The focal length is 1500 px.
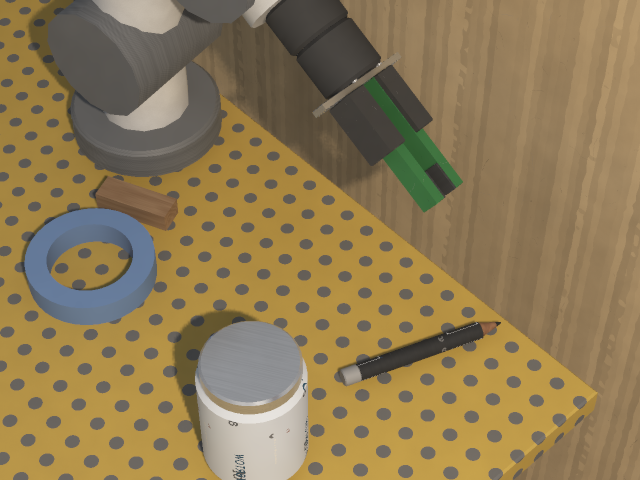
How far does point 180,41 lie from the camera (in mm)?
1331

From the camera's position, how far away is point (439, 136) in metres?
1.63

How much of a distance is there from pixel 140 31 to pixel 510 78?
386 mm

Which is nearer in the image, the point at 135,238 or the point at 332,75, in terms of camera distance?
the point at 332,75

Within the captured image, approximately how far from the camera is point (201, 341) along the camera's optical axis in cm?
128.5

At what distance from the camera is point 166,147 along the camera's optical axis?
4.547 ft

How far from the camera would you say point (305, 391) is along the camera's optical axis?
1.14m

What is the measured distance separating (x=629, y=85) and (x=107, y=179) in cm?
48.3

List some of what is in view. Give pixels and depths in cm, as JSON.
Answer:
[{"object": "marker", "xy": [415, 352], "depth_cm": 126.0}]

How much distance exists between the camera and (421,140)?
48.67 inches

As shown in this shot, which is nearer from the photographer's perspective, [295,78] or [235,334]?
[235,334]

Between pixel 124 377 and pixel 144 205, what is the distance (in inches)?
7.01

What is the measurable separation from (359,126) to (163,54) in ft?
0.69

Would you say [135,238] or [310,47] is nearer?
[310,47]

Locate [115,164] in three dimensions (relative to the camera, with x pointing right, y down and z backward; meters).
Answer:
(-0.191, -0.071, -1.398)

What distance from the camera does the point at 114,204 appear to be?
1.37 metres

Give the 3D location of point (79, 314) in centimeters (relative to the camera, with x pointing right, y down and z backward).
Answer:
(-20.7, 6.4, -128.6)

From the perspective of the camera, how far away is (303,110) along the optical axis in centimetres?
182.4
